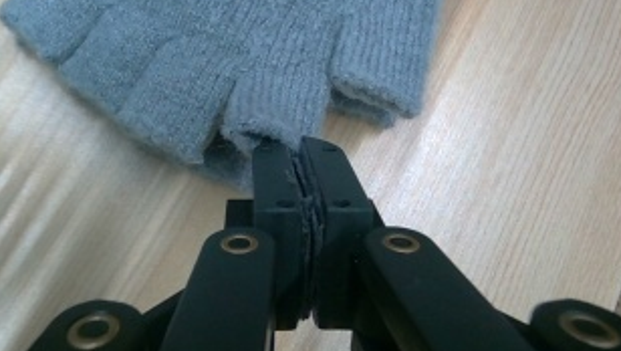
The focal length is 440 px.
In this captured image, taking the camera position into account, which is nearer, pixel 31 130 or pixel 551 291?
pixel 31 130

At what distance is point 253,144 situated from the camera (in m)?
0.11

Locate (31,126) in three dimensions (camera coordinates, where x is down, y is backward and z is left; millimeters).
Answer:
(-15, -126, 86)

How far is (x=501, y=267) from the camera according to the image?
14.8 cm

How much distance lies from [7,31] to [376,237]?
5.20 inches

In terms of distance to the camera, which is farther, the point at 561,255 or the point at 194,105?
the point at 561,255

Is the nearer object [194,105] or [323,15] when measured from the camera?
[194,105]

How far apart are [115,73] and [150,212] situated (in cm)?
4.3

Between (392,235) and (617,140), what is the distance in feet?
0.42

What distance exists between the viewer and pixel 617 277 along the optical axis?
0.16m

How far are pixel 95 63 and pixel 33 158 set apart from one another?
34 mm

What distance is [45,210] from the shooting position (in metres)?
0.12

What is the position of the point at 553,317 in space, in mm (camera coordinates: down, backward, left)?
(20, -64, -33)

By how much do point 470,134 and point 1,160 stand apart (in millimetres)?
151

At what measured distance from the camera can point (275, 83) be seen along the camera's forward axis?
4.58 inches

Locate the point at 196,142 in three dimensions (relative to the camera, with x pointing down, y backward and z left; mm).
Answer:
(-8, -109, 29)

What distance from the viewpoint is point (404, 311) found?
0.205 feet

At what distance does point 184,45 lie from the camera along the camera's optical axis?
4.80 inches

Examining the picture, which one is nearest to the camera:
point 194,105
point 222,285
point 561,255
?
point 222,285

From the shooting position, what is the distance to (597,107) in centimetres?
16.8

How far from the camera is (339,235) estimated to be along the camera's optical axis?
84 mm

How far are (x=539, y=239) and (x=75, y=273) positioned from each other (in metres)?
0.15

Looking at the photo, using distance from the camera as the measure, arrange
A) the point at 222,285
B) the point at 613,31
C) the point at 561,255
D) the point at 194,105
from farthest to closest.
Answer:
the point at 613,31 → the point at 561,255 → the point at 194,105 → the point at 222,285
